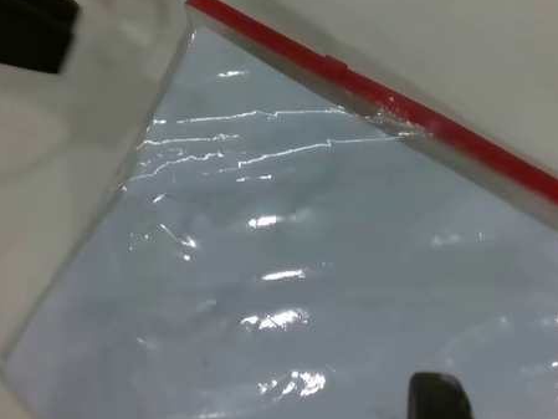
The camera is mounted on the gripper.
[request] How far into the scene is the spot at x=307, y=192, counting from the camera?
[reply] approx. 35 centimeters
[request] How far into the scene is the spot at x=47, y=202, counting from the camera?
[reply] approx. 43 centimeters
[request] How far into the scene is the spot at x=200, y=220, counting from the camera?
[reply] approx. 37 centimeters
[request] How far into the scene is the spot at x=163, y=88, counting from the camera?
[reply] approx. 41 centimeters
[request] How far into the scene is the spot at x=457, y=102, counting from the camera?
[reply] approx. 34 centimeters
